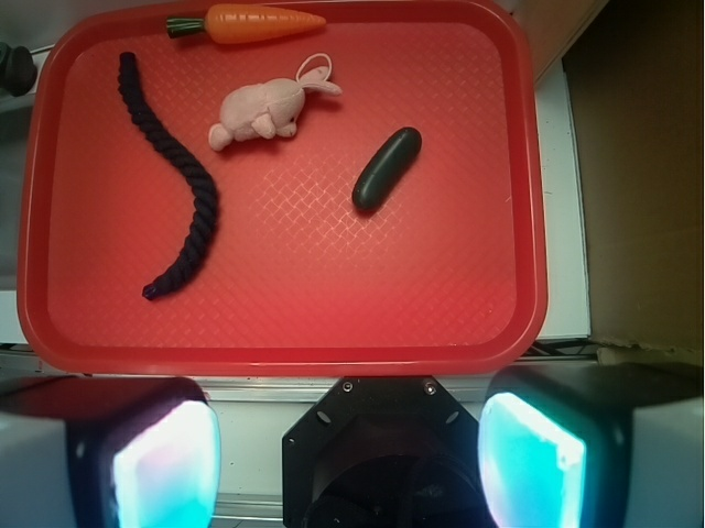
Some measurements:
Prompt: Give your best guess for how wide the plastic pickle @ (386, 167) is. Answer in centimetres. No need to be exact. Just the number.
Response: 3

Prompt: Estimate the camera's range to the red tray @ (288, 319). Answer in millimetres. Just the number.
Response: 288

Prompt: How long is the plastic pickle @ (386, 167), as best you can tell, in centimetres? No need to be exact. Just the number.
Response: 8

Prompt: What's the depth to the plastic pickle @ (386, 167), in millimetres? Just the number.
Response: 272

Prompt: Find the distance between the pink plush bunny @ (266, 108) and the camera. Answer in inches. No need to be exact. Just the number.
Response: 10

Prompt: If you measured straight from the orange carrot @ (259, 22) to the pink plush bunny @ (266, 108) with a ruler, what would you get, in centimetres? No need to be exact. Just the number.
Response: 9

